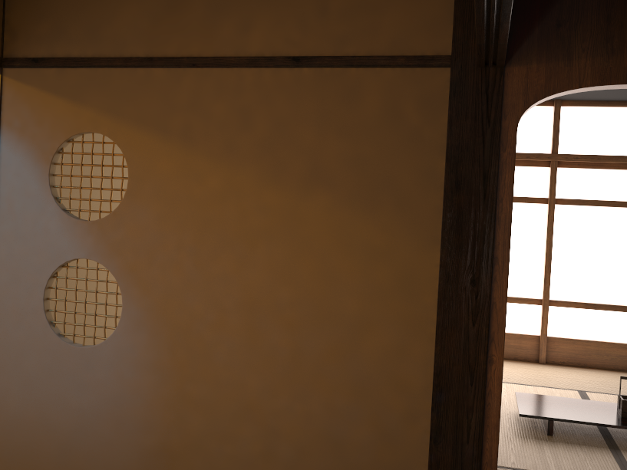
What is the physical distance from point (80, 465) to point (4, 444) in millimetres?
424

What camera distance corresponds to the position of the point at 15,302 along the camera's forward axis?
10.8 feet

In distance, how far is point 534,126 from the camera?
35.5 feet

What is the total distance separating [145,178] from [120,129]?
0.26 meters

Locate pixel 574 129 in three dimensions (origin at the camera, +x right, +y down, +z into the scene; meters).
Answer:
(4.11, -1.66, 10.71)

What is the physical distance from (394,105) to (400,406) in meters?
1.26

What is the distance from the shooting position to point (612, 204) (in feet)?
21.5

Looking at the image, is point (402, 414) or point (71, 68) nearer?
point (402, 414)

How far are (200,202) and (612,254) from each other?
357 inches

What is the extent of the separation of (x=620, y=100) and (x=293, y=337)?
498cm

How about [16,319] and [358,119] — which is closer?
[358,119]

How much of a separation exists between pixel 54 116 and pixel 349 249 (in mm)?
1559

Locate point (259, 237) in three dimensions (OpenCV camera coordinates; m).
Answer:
(-0.24, 0.01, 2.99)

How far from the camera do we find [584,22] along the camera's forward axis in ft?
8.70

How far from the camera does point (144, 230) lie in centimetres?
313

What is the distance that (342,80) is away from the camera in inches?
114

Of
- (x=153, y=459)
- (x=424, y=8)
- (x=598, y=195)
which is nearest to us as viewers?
(x=424, y=8)

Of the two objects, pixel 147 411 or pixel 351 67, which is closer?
pixel 351 67

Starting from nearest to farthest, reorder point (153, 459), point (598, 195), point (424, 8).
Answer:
point (424, 8)
point (153, 459)
point (598, 195)

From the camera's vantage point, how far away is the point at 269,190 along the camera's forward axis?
2.98m

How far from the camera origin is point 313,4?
9.55ft

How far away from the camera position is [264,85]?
2.97 meters

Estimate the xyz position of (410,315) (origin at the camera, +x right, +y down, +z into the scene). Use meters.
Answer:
(0.41, 0.34, 2.84)
